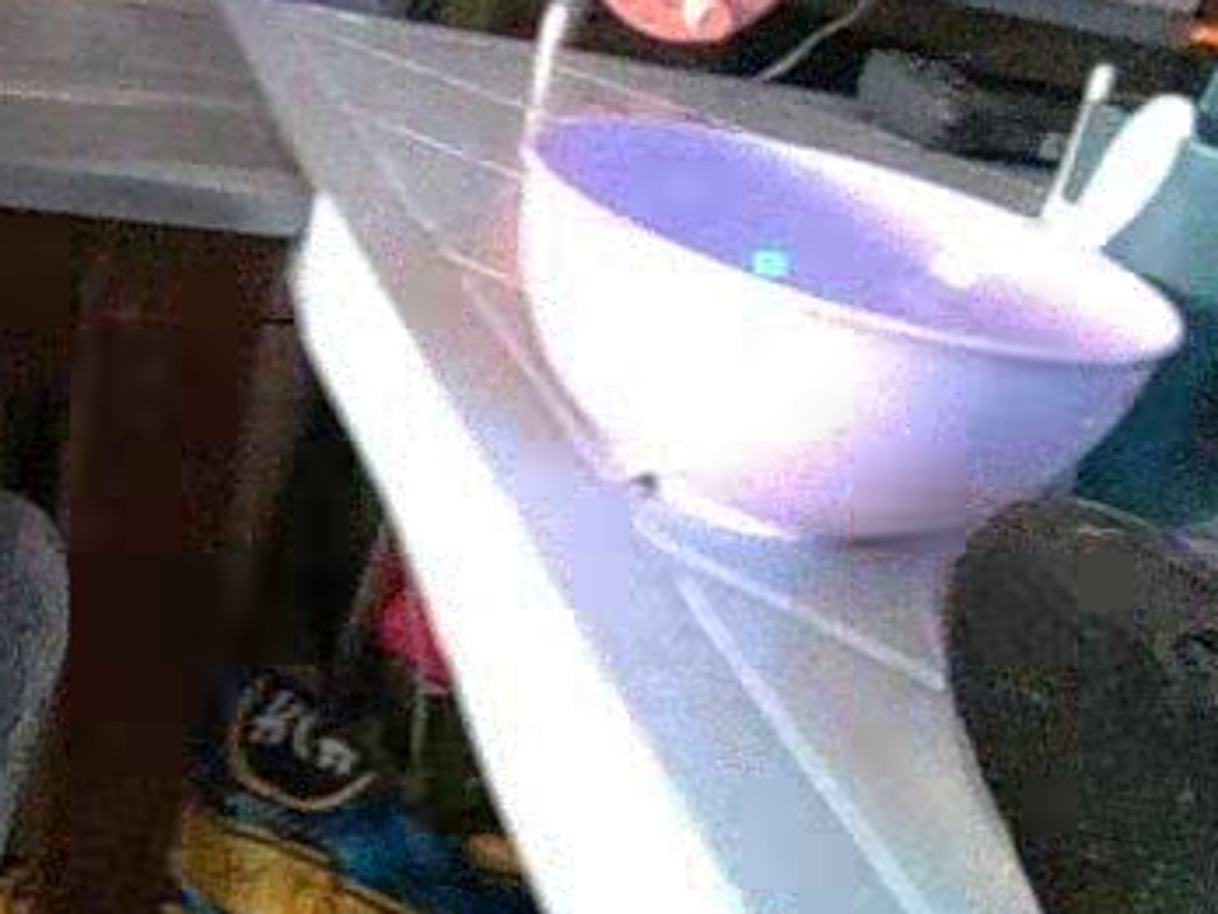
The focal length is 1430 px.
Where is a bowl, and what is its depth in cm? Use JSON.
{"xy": [838, 348], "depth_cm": 24.8}
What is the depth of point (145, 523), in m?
0.513
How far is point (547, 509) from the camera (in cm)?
29.2
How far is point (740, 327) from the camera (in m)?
0.252
